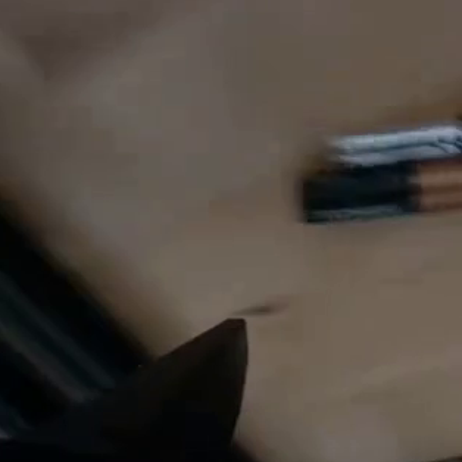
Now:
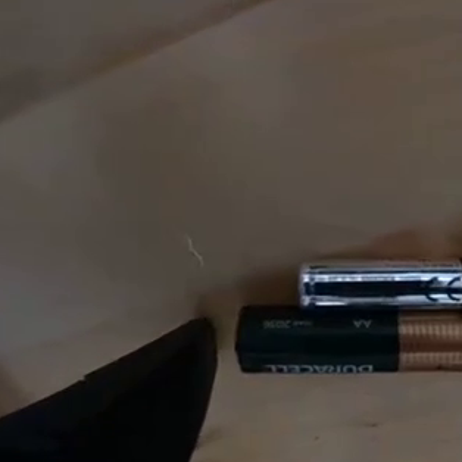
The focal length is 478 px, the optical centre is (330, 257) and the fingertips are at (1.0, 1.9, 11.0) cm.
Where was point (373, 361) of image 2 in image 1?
[398, 202]
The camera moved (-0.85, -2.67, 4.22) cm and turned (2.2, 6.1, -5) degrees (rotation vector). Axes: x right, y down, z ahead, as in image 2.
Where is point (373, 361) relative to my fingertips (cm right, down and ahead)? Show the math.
Match in image 1: (398, 202)
Lens distortion: small
Corrected for the turn = (398, 202) rotated by (-2.2, -6.1, 5) degrees = (350, 225)
Parallax in y = 225 - 361 = -136 px
Pixels from centre = 225 - 257 = -32 px
Depth = (focal length * move down - pixels from centre * move ahead) / parallax = (478 * (-2.67) - (-32) * 4.22) / (-136) = (-1276.26 - (-135.04)) / (-136) = -1141.22 / (-136) = 8.4 cm
Right of the camera = (x - centre x) * depth / focal length = (373 - 330) * 8.4 / 478 = 0.8 cm
Down from the camera = (y - centre y) * depth / focal length = (361 - 257) * 8.4 / 478 = 1.8 cm
Offset = (right, down, depth) - fingertips = (0.8, 1.8, 8.4) - (1.0, 1.9, 11.0) = (-0.2, -0.1, -2.6) cm
Would the fingertips close on that exact spot? yes
